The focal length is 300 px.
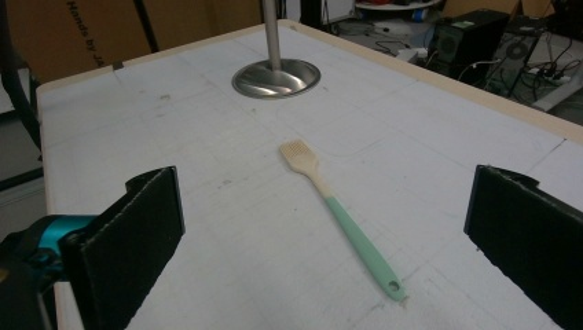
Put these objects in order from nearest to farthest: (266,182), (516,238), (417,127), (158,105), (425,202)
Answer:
(516,238) → (425,202) → (266,182) → (417,127) → (158,105)

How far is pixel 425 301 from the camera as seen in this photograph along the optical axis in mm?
213

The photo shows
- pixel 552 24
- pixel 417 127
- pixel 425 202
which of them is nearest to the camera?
pixel 425 202

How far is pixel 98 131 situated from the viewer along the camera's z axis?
0.41 meters

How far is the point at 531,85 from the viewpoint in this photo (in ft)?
5.31

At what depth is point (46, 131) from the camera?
0.42 meters

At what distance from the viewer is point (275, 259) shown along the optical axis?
24.7 centimetres

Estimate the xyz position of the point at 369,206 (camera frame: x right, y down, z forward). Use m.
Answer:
(0.073, 0.040, 0.282)

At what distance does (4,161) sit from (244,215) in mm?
1729

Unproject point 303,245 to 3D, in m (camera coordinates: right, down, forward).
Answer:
(0.010, 0.069, 0.255)

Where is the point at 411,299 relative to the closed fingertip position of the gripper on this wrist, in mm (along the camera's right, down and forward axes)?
(78, 91, 103)

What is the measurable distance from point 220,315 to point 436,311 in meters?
0.15

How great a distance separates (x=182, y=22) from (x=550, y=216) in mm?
2162

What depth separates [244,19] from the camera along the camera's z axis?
212.0 cm

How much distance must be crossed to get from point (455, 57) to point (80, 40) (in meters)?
2.02

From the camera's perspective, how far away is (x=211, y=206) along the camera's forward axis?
29.4 cm

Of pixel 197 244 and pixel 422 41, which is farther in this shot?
pixel 422 41

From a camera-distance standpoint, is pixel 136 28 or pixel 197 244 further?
pixel 136 28

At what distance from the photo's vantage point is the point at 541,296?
0.07 m

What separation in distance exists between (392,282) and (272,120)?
254mm

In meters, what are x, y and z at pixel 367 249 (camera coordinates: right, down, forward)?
(0.062, 0.069, 0.243)

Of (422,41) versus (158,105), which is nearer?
(158,105)

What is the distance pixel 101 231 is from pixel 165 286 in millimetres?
207

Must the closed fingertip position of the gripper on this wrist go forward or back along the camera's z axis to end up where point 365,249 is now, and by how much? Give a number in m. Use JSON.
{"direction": "forward", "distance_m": 0.131}

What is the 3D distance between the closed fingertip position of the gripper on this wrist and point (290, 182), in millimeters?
201

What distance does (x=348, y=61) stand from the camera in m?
0.54

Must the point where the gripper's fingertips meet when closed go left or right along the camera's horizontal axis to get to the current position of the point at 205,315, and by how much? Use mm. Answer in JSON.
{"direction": "left", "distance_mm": 71}
